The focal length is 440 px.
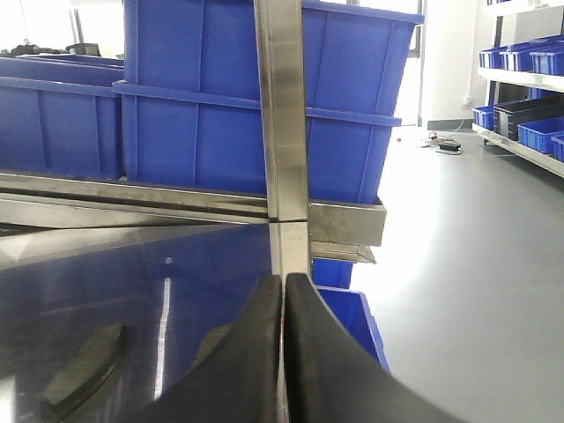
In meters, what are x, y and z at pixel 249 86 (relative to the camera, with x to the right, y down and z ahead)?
(-0.050, -0.177, 0.687)

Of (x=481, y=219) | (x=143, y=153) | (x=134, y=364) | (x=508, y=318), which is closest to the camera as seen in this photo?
(x=134, y=364)

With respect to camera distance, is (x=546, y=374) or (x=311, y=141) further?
(x=546, y=374)

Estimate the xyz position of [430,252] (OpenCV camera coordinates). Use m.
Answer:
(0.848, 0.308, 2.479)

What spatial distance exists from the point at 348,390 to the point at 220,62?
0.666 metres

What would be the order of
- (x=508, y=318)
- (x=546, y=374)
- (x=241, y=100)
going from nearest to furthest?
(x=241, y=100) < (x=546, y=374) < (x=508, y=318)

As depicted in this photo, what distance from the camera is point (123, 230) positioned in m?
0.662

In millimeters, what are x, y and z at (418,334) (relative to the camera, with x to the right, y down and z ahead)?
(571, 568, 1823)

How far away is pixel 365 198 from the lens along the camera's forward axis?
75.9cm

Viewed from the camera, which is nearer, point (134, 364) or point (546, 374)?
point (134, 364)

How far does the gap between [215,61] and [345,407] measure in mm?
672

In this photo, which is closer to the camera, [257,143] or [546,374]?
[257,143]

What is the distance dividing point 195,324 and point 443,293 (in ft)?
6.300

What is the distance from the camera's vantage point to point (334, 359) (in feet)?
0.248

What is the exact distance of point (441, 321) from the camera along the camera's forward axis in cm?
190.2

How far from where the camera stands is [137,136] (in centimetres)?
72.5

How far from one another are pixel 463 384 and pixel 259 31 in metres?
1.481

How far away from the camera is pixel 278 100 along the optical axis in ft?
1.995

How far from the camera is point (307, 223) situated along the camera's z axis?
0.659 m

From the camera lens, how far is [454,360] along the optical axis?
5.472ft

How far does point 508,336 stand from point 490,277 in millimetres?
474

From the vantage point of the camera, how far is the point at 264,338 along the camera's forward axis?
0.085 m

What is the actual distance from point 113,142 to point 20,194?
167 mm
